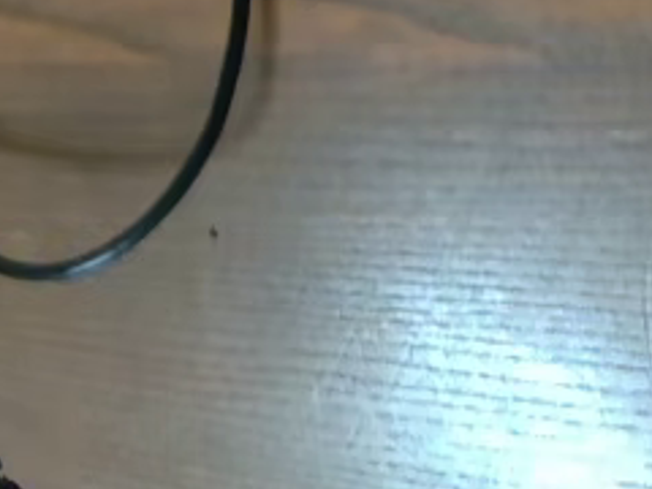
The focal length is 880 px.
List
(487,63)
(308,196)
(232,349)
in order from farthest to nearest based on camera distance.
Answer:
(232,349)
(308,196)
(487,63)

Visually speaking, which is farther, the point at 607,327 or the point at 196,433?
the point at 196,433

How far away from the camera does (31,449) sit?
310 mm

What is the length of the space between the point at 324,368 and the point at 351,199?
51mm

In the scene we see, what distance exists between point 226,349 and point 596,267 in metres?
0.11

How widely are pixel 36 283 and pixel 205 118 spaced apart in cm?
8.5

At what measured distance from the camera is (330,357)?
25.0cm

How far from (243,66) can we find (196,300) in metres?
0.07

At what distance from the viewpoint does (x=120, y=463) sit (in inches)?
11.61

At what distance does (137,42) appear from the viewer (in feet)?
0.80

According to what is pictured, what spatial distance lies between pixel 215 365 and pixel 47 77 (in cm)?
9.6

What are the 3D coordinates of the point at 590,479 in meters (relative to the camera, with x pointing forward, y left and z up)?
(0.230, -0.070, -0.061)

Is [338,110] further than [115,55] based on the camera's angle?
No

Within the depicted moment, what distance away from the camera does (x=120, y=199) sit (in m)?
0.26

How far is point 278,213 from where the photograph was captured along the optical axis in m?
0.24

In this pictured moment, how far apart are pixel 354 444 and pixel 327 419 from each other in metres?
0.01

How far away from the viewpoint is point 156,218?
0.25m

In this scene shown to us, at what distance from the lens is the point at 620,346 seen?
0.21 metres

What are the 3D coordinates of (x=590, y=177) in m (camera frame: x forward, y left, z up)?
(0.204, -0.063, 0.016)

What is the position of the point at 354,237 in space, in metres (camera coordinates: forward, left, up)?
(0.235, -0.008, 0.002)

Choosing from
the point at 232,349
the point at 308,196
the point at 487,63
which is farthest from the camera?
the point at 232,349

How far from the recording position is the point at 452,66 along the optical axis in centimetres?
20.9

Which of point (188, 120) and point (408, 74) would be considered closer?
point (408, 74)
